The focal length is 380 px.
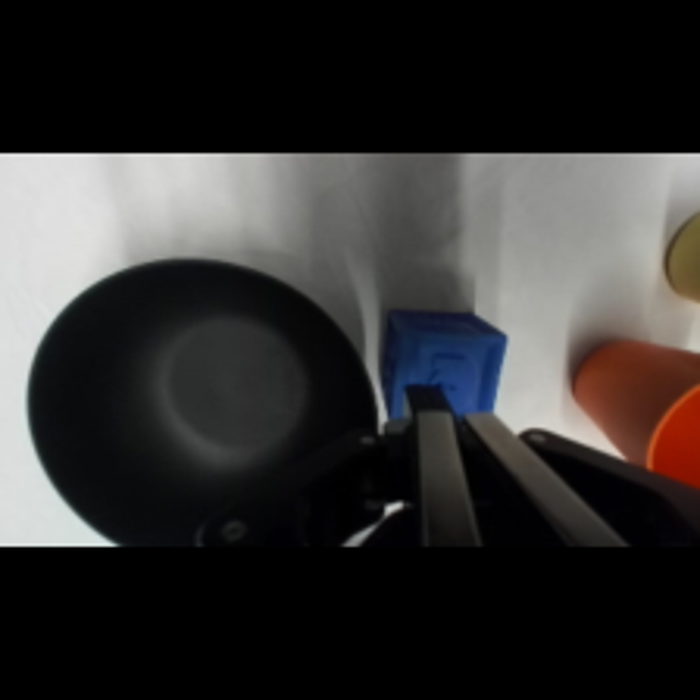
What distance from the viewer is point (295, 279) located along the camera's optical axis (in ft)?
0.766

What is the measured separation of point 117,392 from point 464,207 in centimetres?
23.8

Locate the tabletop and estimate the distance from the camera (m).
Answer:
(235, 204), 0.221 m

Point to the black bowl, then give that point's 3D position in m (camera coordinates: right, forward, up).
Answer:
(195,398), at (-0.105, 0.253, -0.029)

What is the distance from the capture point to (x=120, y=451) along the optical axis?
0.763 ft

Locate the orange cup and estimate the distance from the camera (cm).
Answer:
(642, 398), 19.3 cm

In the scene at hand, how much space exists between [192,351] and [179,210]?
0.281ft

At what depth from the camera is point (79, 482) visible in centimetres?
20.9

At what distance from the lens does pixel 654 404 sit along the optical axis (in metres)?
0.184

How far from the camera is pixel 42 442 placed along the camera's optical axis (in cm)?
19.4

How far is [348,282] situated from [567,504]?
18.2 centimetres

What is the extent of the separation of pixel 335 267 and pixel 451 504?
7.06 inches

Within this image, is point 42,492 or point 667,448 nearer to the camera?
point 667,448

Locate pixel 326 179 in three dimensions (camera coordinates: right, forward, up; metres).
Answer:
(-0.014, 0.218, 0.101)

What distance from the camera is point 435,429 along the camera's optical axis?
0.107 metres

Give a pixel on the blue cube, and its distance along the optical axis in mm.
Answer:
(445, 360), 197 mm

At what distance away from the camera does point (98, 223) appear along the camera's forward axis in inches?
8.73

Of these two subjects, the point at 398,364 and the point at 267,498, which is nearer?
the point at 267,498

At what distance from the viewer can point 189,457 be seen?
10.18 inches

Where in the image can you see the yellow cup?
[685,251]

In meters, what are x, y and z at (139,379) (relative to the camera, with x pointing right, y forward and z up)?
(-0.135, 0.241, -0.016)

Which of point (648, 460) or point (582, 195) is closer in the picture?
point (648, 460)
